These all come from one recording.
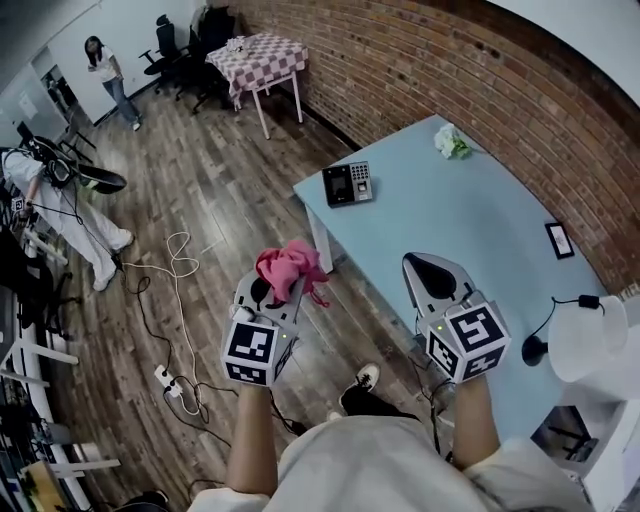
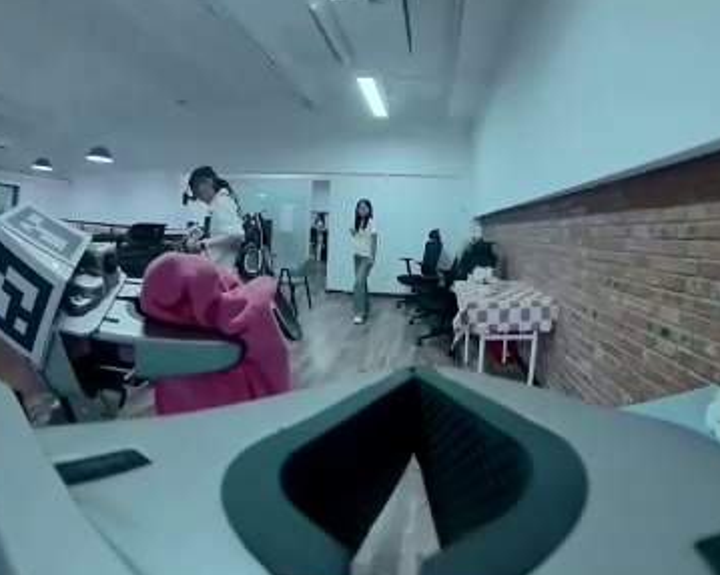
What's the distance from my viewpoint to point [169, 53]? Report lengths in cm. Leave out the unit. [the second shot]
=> 286
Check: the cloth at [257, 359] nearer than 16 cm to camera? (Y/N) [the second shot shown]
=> N.
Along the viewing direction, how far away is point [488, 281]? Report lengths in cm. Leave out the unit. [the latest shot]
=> 191
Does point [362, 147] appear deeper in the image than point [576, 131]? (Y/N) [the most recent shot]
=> Y.
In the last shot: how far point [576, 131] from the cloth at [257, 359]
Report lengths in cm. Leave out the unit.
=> 154
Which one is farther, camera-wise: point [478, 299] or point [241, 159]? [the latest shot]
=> point [241, 159]
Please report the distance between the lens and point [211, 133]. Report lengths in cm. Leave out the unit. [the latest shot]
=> 479
